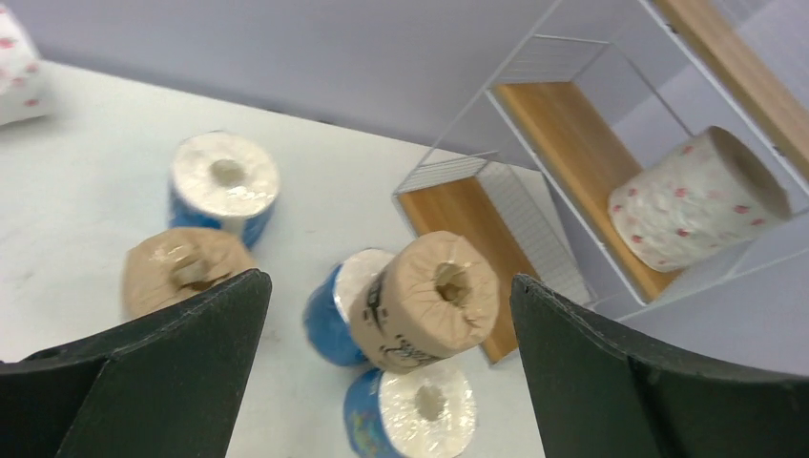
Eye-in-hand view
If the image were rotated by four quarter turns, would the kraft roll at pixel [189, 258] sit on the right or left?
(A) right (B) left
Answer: (B)
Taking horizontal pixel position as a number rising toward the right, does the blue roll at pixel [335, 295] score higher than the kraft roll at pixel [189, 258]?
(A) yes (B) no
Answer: (A)
